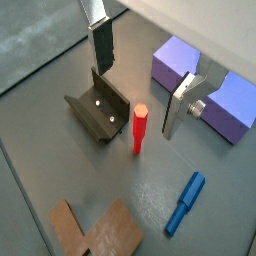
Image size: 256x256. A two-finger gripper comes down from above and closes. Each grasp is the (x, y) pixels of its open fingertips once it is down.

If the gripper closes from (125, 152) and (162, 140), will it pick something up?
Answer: No

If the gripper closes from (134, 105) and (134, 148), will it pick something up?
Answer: Yes

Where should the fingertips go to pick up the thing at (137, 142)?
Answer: [[127, 123], [152, 127]]

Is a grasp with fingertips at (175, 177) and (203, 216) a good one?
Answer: Yes

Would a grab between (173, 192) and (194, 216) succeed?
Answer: Yes

